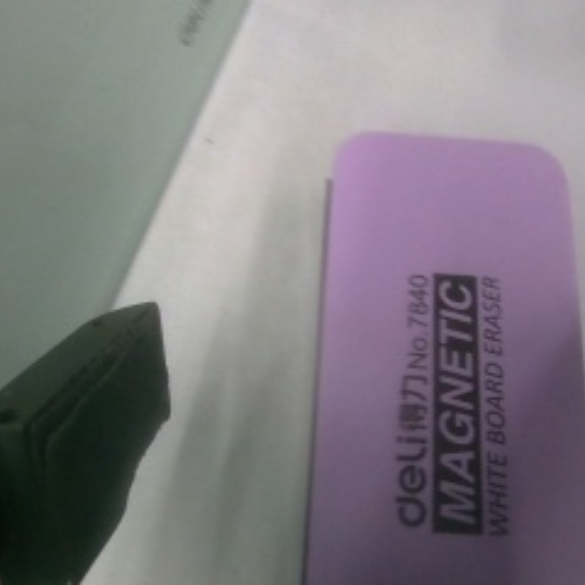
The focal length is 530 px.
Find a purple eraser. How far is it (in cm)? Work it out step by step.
Pixel: (452, 474)
Edge pixels: (320, 359), (581, 359)
Apparent size = 581 − 320 = 261 px
Real size ≈ 5.0 cm
Distance = focal length × real size ÷ apparent size = 530 × 5.0 ÷ 261 = 10.2 cm
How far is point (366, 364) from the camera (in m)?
0.098
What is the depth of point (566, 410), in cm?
9.7
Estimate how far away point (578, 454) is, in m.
0.095
